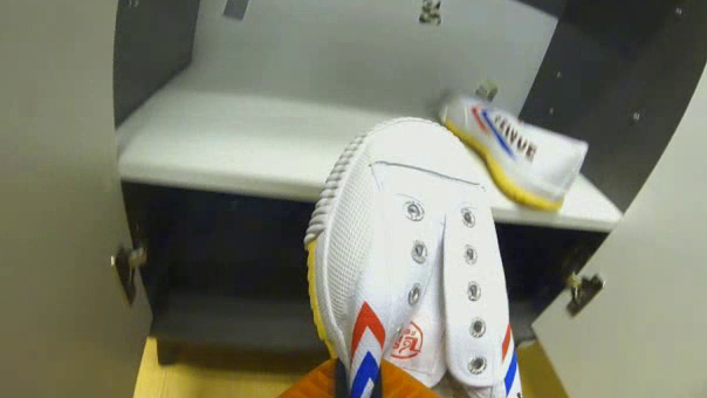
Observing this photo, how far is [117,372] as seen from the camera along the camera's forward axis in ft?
0.71

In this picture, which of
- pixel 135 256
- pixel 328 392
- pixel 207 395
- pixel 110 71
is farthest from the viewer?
pixel 207 395

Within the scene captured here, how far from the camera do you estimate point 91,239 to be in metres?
0.18

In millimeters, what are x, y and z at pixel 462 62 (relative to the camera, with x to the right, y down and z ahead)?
(147, -210, 462)

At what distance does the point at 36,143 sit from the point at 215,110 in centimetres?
19.8

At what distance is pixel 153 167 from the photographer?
220mm

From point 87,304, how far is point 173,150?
13.1 centimetres

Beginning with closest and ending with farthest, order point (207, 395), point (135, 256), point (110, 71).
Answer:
point (110, 71), point (135, 256), point (207, 395)

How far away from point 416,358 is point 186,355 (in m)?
0.38

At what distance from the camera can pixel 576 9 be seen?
1.265 feet

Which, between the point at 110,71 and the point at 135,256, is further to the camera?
the point at 135,256

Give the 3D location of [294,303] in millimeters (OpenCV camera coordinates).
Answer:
(-65, 129, 389)

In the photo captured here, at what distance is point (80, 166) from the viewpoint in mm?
161

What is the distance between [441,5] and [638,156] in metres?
0.31

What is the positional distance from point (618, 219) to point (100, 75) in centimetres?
45.9

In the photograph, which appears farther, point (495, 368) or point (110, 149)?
point (110, 149)

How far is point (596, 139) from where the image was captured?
0.37 meters

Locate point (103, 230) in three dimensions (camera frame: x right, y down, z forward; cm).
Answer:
(-16.0, 2.2, 20.1)

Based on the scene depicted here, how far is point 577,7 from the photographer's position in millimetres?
383

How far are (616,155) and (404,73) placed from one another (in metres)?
0.29

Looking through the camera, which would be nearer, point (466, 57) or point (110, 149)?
point (110, 149)

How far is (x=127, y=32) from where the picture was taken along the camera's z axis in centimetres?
20.6

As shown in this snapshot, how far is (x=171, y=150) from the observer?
0.23 meters
